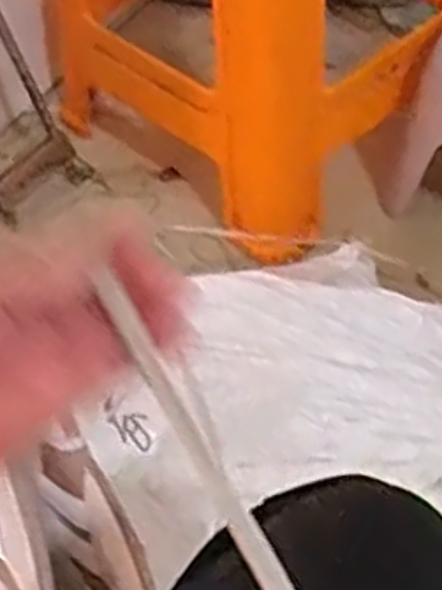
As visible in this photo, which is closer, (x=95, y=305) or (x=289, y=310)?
(x=95, y=305)

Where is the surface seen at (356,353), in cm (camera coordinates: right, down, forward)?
(10.9, 4.6, 80.4)

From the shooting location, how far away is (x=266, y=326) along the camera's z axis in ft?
2.609

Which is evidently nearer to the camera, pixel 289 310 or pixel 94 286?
pixel 94 286

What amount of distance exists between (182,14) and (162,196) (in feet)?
0.987

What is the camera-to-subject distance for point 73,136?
1133 millimetres

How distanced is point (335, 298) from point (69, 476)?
1.042 feet

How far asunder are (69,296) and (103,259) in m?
0.018

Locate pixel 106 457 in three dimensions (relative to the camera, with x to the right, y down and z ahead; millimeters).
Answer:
(-80, 114, 724)

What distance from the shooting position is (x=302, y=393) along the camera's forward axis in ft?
2.540

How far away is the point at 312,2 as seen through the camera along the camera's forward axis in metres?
0.817

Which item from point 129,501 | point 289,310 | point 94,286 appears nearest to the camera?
point 94,286

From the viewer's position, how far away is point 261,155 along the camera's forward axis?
2.971 feet

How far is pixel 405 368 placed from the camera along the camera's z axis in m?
0.809

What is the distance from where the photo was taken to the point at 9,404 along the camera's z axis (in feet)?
1.001

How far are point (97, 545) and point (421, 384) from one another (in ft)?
1.036

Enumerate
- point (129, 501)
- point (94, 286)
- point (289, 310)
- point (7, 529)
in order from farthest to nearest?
point (289, 310), point (129, 501), point (7, 529), point (94, 286)

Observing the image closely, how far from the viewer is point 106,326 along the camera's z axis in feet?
1.077

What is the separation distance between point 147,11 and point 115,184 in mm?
262

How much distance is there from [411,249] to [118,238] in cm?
71.9

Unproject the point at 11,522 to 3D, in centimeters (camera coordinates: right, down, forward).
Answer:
(-12.0, 13.0, 59.6)

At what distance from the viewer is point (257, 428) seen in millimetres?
756
